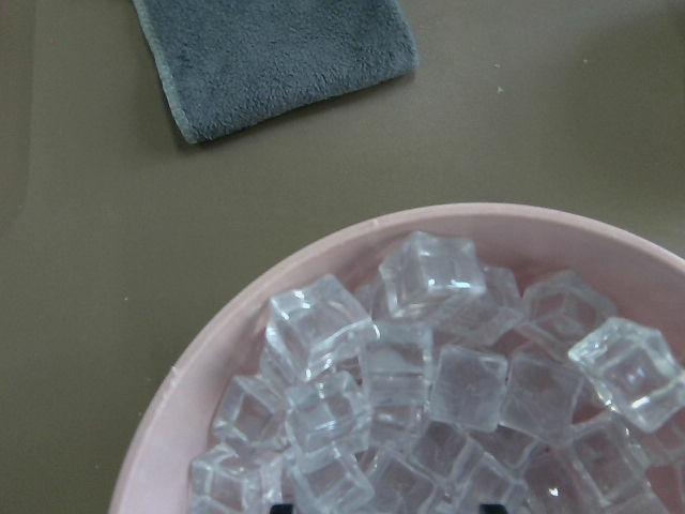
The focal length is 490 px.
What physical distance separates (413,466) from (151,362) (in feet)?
0.43

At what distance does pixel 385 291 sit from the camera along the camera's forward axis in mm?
154

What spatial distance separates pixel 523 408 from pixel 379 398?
4.6 centimetres

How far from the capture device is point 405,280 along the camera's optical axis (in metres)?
0.15

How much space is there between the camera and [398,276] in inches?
5.99

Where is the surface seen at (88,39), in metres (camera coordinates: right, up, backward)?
(-0.136, 0.115, -0.263)

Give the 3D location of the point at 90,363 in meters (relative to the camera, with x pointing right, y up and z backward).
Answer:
(-0.120, -0.051, -0.234)

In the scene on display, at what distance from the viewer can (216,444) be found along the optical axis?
0.536 feet

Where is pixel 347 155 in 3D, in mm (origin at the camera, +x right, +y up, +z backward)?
(2, 50, -248)

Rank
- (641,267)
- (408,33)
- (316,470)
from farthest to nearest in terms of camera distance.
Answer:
(408,33) > (316,470) > (641,267)

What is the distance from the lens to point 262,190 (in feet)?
0.81

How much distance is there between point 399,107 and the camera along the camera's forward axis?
0.826 ft

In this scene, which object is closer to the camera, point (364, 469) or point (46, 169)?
point (364, 469)

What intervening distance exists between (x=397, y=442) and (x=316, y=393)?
0.04 metres

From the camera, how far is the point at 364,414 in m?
0.16

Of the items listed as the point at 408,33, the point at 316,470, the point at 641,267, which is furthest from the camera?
the point at 408,33

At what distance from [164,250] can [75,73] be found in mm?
109

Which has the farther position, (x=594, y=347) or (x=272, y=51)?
(x=272, y=51)

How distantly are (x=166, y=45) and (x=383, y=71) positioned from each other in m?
0.11

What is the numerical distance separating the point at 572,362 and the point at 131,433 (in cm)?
19.1

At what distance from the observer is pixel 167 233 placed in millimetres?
244

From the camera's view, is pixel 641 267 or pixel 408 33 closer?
pixel 641 267

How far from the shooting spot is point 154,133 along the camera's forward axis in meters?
0.25
